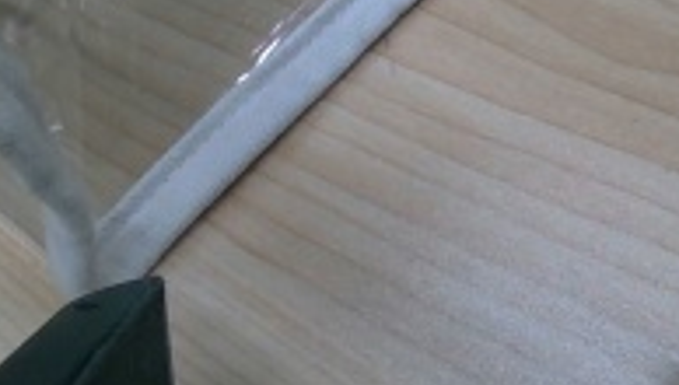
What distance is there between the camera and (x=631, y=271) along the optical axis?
11.3 centimetres

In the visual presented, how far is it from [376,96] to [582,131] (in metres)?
0.036

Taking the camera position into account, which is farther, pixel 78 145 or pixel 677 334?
pixel 78 145

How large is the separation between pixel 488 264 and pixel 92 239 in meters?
0.057

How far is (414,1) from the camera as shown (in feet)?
0.485

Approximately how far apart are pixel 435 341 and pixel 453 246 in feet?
0.053

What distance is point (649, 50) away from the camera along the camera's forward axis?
139 millimetres

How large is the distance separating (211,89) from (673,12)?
0.088 metres

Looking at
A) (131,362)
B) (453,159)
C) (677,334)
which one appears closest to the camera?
(131,362)

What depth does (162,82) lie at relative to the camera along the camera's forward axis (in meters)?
0.140

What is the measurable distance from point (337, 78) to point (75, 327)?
0.248 feet

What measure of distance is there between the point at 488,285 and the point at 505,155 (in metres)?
0.025

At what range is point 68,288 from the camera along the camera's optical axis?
107 mm

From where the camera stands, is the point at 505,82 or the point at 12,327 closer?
the point at 12,327

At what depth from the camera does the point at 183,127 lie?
0.134 m

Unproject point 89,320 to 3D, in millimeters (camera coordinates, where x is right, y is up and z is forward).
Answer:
(-25, -13, 78)

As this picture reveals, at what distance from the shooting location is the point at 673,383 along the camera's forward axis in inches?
4.05

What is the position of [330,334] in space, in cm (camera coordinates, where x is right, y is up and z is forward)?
(-0.1, -2.1, 11.1)

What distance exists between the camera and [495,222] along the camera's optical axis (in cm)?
12.0

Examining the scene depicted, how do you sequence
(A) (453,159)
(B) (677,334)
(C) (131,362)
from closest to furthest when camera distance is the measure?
(C) (131,362) → (B) (677,334) → (A) (453,159)

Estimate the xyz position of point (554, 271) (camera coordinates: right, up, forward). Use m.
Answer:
(0.033, -0.012, 0.114)

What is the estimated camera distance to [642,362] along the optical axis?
105 mm
